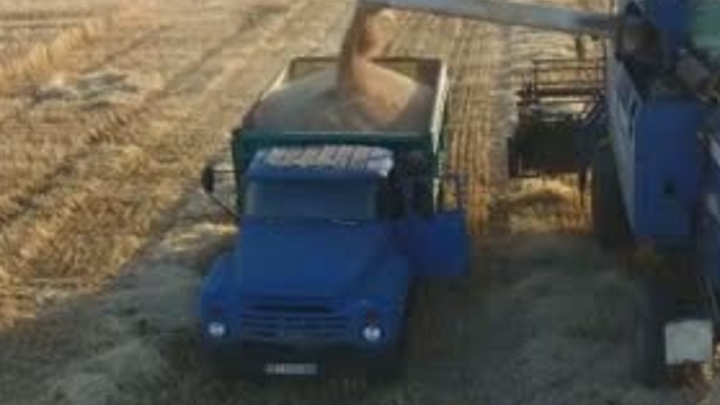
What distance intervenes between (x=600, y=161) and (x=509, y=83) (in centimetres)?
859

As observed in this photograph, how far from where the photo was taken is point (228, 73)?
79.7 ft

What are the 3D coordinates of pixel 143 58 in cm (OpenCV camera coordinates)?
(-434, -291, 2595)

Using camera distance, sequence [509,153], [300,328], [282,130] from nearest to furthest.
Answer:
1. [300,328]
2. [282,130]
3. [509,153]

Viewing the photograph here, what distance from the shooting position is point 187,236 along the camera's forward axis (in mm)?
15019

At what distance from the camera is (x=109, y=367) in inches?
453

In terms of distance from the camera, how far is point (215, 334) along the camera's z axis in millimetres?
10760

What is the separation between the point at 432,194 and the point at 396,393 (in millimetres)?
2045

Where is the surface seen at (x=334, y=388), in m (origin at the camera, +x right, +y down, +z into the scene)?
(-0.22, 1.63, 11.13)

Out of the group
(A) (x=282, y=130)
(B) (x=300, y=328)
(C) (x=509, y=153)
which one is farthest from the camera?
(C) (x=509, y=153)

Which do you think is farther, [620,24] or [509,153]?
[509,153]

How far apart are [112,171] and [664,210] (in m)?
9.13

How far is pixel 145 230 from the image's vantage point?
15.4 metres

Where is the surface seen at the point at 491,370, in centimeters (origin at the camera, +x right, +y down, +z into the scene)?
(119, 151, 1135)

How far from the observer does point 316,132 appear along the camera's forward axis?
12.5 m

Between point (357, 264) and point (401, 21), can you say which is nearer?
point (357, 264)

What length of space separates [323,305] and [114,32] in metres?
19.8

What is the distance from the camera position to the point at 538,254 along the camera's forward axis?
1391 centimetres

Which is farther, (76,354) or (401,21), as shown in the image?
(401,21)

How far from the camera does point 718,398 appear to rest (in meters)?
9.05

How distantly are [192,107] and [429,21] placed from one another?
827 cm

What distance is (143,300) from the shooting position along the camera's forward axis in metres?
13.0

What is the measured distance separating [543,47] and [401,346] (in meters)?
14.1
